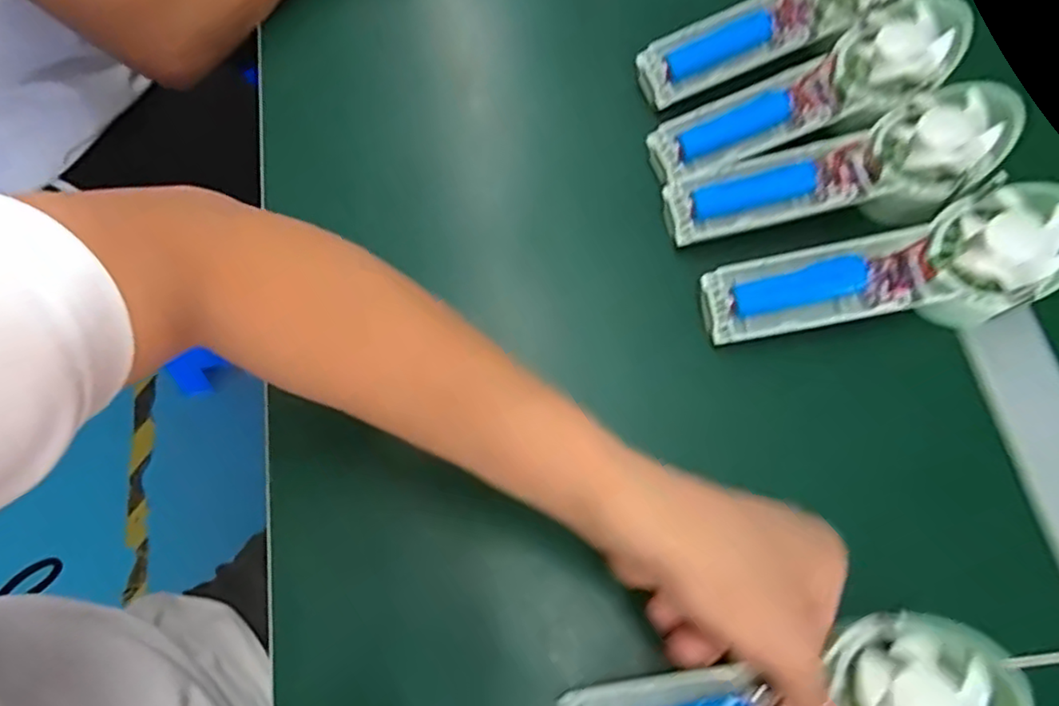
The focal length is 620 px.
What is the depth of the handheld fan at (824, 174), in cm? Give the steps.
Edges: (675, 243), (1026, 117)
Physical size ≈ 21.7 cm
Apparent size = √((1026 − 675)² + (243 − 117)²) = 373 px
Distance from the camera = focal length × physical size ÷ apparent size = 620 × 21.7 ÷ 373 = 36.1 cm
